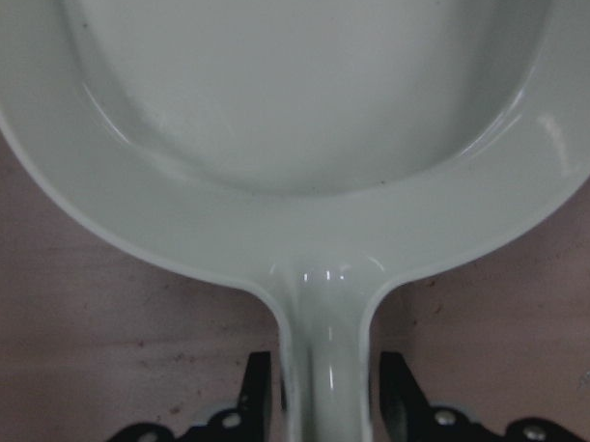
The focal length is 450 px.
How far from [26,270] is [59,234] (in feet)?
0.080

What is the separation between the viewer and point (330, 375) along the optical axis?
0.445 ft

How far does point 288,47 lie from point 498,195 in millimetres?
100

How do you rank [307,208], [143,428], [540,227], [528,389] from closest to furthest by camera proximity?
[143,428], [307,208], [540,227], [528,389]

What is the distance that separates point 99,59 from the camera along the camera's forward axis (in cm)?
17.8

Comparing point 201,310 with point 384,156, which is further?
point 201,310

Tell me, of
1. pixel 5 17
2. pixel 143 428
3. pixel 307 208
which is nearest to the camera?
pixel 143 428

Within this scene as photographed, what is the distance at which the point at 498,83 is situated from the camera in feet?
0.602

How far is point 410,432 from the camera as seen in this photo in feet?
0.371

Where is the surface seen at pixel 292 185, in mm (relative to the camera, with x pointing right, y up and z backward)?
(-1, 15, -194)

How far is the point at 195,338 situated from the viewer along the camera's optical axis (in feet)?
0.718

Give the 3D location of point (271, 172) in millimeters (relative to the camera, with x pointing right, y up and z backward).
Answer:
(-10, 21, -193)

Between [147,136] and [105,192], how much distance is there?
4.5 centimetres

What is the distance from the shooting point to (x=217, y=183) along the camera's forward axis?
18.8 cm

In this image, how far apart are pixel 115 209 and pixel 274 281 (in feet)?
0.182

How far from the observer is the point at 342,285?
0.468 feet

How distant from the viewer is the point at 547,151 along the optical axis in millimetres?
150

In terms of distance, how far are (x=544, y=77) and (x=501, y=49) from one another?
0.94 inches

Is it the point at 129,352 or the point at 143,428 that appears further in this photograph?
the point at 129,352

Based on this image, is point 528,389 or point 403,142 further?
point 528,389

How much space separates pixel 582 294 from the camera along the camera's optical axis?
0.218 meters

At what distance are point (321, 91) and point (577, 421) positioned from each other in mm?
218

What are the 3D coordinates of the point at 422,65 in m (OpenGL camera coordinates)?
(0.053, 0.065, -0.187)
